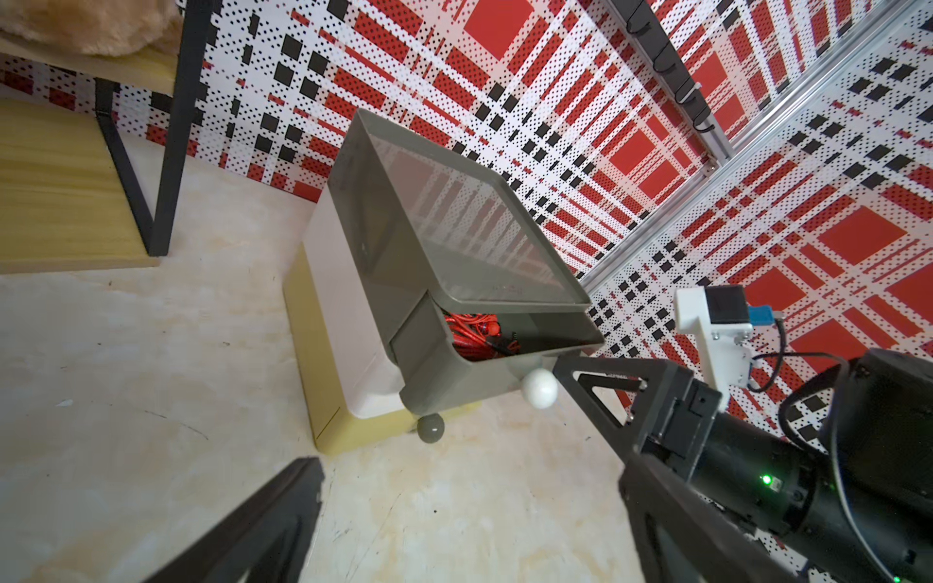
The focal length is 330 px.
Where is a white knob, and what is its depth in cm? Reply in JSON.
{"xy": [539, 383], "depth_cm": 24.1}
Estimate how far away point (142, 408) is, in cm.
24.5
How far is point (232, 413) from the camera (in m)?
0.277
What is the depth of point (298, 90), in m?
0.434
